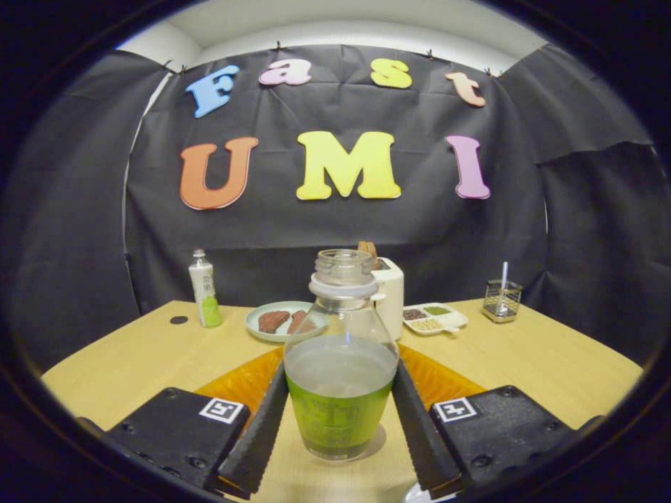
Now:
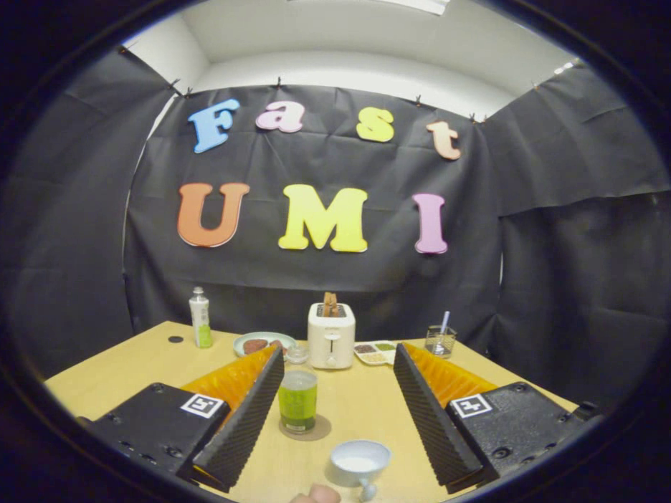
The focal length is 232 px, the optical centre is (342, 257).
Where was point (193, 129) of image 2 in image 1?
[192, 97]
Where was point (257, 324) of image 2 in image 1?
[276, 292]
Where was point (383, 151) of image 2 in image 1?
[404, 97]
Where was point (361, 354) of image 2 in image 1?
[410, 321]
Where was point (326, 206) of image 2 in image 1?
[348, 150]
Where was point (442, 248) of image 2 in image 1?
[485, 193]
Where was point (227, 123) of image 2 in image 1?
[228, 86]
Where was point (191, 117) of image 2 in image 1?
[188, 88]
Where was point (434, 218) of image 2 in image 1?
[471, 161]
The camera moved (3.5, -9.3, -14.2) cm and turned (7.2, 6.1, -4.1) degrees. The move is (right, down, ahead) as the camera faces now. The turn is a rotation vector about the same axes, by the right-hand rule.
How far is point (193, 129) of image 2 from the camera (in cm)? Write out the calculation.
Same point in image 1: (192, 97)
Lens distortion: too large to triangulate
Depth ≈ 78.3 cm
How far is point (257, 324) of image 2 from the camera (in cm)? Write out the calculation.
Same point in image 1: (276, 292)
Lens distortion: too large to triangulate
Depth ≈ 81.2 cm
